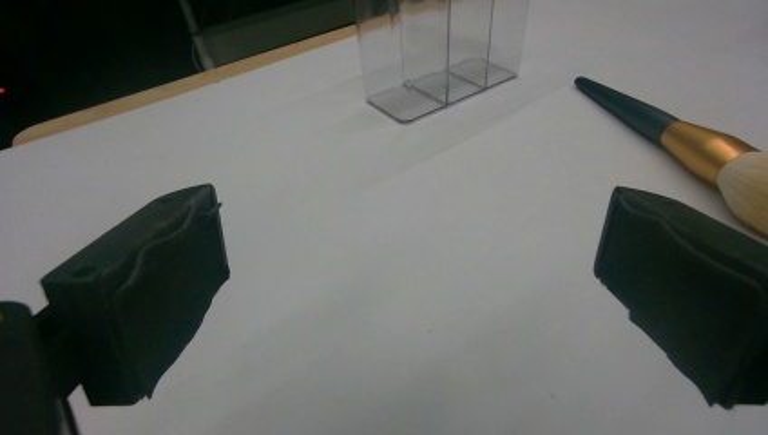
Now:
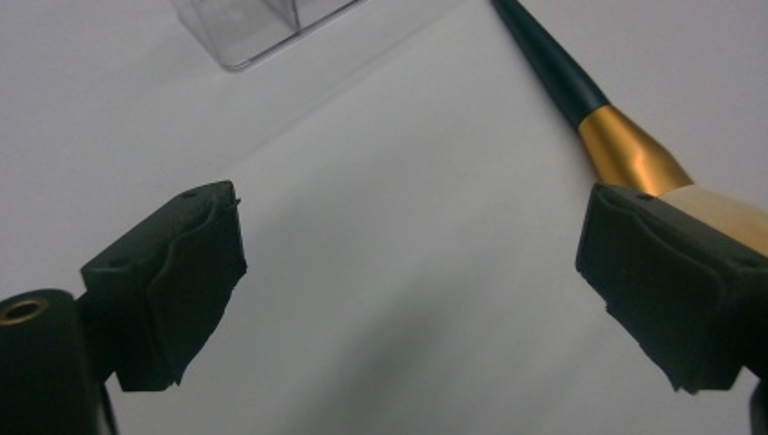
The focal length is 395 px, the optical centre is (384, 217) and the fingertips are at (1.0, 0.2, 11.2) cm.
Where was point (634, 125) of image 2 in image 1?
[703, 127]
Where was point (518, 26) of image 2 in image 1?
[600, 94]
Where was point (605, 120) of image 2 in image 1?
[679, 128]
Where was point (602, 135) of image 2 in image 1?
[678, 136]
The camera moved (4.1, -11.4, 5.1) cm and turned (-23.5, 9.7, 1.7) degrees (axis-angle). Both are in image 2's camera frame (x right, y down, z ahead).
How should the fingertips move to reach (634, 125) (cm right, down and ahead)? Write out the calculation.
Match in image 1: (703, 127)
Lens distortion: small
Without the rotation = (703, 127) rotated by (23.5, -9.7, -1.7) degrees = (648, -58)
Shift in y = -58 - 125 = -183 px
Pixels from centre = -58 - 217 = -275 px
Depth = (focal length * move down - pixels from centre * move ahead) / shift = (395 * (-11.4) - (-275) * 5.1) / (-183) = (-4503 - (-1402.5)) / (-183) = -3100.5 / (-183) = 16.9 cm
Right of the camera = (x - centre x) * depth / focal length = (634 - 384) * 16.9 / 395 = 10.7 cm
Down from the camera = (y - centre y) * depth / focal length = (125 - 217) * 16.9 / 395 = -3.9 cm
Offset = (right, down, depth) - fingertips = (10.7, -3.9, 16.9) - (1.0, 0.2, 11.2) = (9.7, -4.1, 5.7) cm
Between the fingers? no
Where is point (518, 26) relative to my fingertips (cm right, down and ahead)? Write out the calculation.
Match in image 1: (600, 94)
Lens distortion: small
Without the rotation = (600, 94) rotated by (23.5, -9.7, -1.7) degrees = (553, -109)
Shift in y = -109 - 26 = -135 px
Pixels from centre = -109 - 217 = -326 px
Depth = (focal length * move down - pixels from centre * move ahead) / shift = (395 * (-11.4) - (-326) * 5.1) / (-135) = (-4503 - (-1662.6)) / (-135) = -2840.4 / (-135) = 21.0 cm
Right of the camera ≈ 7.2 cm
Down from the camera ≈ -10.3 cm
Offset = (right, down, depth) - fingertips = (7.2, -10.3, 21.0) - (1.0, 0.2, 11.2) = (6.2, -10.5, 9.8) cm
Between the fingers? no
